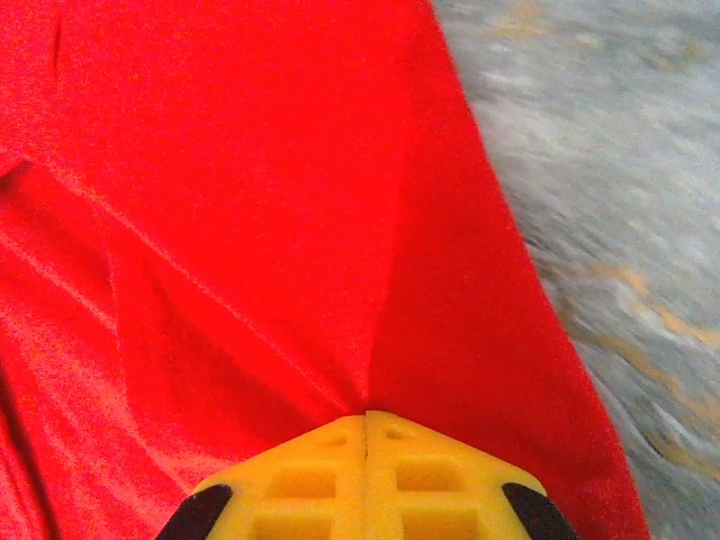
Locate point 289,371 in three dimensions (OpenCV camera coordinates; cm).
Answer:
(-1.6, 2.3, 10.0)

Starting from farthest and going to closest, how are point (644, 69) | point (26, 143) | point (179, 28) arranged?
point (26, 143)
point (179, 28)
point (644, 69)

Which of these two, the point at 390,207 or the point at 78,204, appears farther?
the point at 78,204

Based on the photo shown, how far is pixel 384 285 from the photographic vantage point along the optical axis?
0.089 m

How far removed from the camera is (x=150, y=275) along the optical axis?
11.2 centimetres

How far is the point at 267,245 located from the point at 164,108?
0.136ft

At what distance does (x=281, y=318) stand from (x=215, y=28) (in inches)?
2.55

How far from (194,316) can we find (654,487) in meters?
0.103

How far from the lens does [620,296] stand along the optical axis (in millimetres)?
76

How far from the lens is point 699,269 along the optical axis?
2.82 inches

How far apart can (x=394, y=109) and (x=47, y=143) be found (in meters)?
0.098

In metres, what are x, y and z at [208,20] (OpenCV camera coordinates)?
(-0.033, -0.054, 0.094)

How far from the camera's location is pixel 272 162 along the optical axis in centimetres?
9.4

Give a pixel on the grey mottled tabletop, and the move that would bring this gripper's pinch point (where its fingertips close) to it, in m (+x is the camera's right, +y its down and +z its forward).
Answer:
[608, 180], offset (0.041, -0.051, -0.019)

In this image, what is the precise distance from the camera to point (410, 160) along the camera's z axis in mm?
84

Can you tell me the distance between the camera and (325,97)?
0.288ft

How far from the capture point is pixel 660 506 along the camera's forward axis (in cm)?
7.8

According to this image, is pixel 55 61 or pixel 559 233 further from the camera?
pixel 55 61
